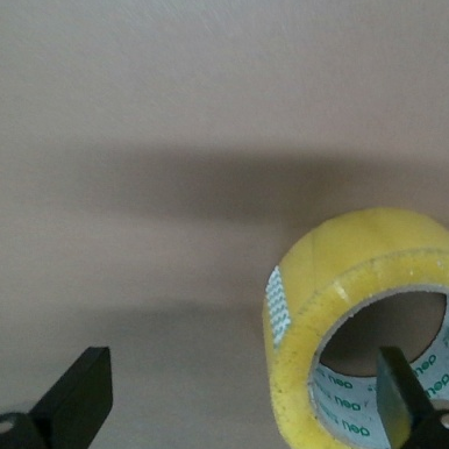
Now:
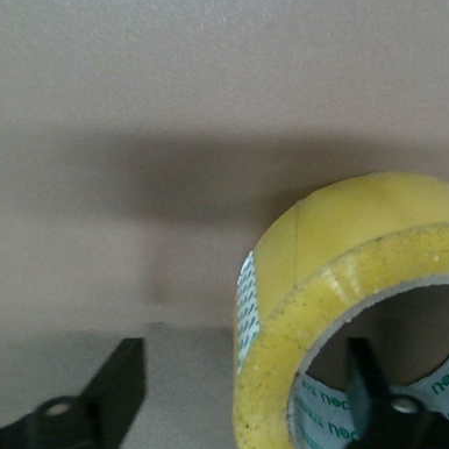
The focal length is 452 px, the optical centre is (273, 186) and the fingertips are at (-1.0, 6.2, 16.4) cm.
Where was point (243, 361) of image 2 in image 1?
[278, 344]
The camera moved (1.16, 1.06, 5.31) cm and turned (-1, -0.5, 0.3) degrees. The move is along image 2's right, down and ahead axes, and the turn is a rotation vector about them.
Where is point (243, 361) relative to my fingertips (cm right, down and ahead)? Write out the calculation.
Match in image 1: (278, 344)
Lens distortion: small
Corrected for the turn = (278, 344) rotated by (1, 0.5, -0.3) degrees = (283, 335)
Disparity in x = 283 − 243 = 40 px
Pixels from centre = 283 − 273 = 10 px
Depth = (focal length × move right − pixels from centre × move ahead) ÷ disparity = (452 × 1.16 − 10 × 5.31) ÷ 40 = (524.32 − 53.1) ÷ 40 = 471.22 ÷ 40 = 11.8 cm
Right of the camera = (x − centre x) × depth ÷ focal length = (243 − 273) × 11.8 ÷ 452 = -0.8 cm
Down from the camera = (y − centre y) × depth ÷ focal length = (361 − 186) × 11.8 ÷ 452 = 4.6 cm
From the fingertips = (right, down, depth) − fingertips = (-0.8, 4.6, 11.8) − (-1.0, 6.2, 16.4) = (0.2, -1.6, -4.6) cm
Between the fingers? no
